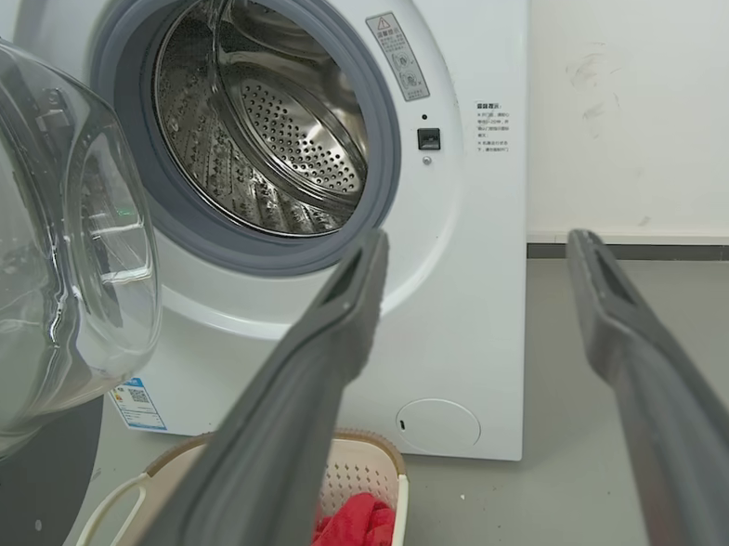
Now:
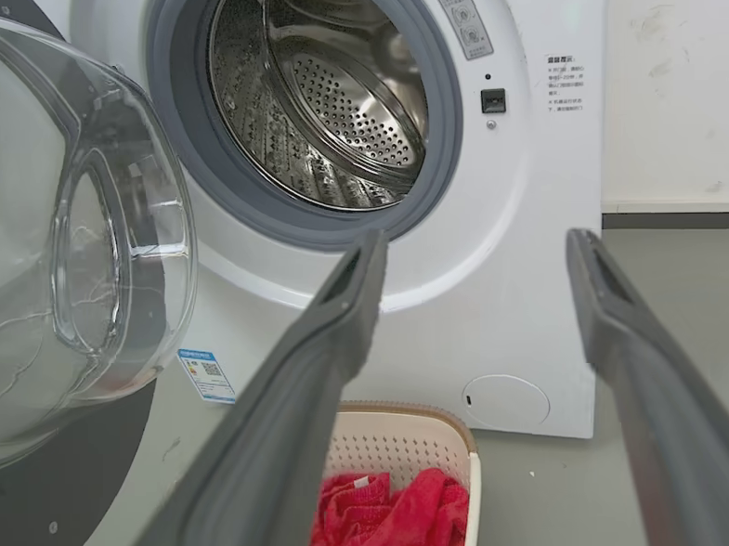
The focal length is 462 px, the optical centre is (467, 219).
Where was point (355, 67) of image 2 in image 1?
[303, 95]
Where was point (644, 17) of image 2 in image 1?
[580, 64]
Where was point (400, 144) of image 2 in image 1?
[346, 171]
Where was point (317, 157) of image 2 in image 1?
[261, 181]
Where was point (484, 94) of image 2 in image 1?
[420, 132]
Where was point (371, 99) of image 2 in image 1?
[318, 127]
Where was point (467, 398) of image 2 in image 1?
[401, 423]
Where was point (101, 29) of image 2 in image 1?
[45, 49]
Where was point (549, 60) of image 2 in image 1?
[478, 106]
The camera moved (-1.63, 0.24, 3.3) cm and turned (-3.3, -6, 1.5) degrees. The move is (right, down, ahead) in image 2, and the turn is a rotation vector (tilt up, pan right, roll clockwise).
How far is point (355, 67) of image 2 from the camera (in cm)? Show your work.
Match in image 1: (303, 95)
Lens distortion: small
Corrected for the turn = (303, 95) rotated by (3.3, 6, -1.5) degrees = (350, 74)
Shift in y = 74 - 67 = 7 px, too small to triangulate
Depth by eye ~ 81.9 cm
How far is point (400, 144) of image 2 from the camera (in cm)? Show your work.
Match in image 1: (346, 171)
Lens distortion: small
Corrected for the turn = (346, 171) rotated by (3.3, 6, -1.5) degrees = (394, 148)
Shift in x = 394 - 400 = -6 px, too small to triangulate
Depth by eye ~ 87.5 cm
